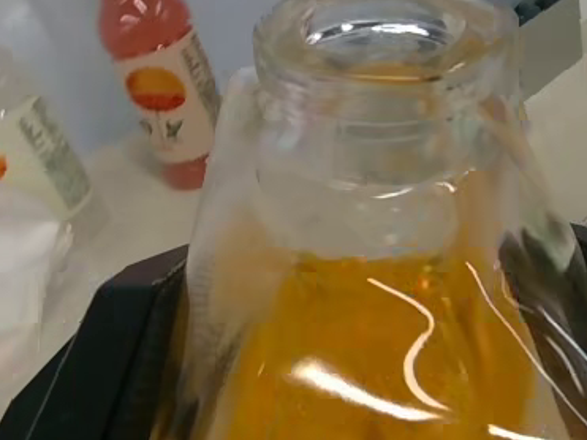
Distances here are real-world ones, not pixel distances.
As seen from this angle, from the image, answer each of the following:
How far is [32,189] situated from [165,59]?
0.403 feet

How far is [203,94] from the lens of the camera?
44.6cm

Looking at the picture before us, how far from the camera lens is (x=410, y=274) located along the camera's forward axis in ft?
0.26

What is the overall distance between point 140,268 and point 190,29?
384 millimetres

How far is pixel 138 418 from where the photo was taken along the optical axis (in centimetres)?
6.6

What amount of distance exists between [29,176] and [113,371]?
0.39 metres

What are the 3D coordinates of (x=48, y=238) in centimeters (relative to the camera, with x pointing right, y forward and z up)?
(-15.3, 39.7, -1.1)

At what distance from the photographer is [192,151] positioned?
44.5 centimetres

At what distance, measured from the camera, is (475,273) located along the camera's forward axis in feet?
0.25

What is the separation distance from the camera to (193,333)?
7.5 centimetres

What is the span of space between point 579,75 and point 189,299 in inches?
16.95

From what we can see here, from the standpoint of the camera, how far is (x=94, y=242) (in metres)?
0.45

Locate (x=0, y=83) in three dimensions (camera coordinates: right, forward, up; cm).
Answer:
(-18.9, 40.7, 8.9)

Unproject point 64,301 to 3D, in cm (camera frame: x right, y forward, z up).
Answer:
(-14.3, 39.8, -5.0)

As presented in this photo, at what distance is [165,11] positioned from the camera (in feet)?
1.37

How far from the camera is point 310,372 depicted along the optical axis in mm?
72

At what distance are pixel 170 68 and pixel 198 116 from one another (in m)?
0.04

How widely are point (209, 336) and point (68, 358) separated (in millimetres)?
15
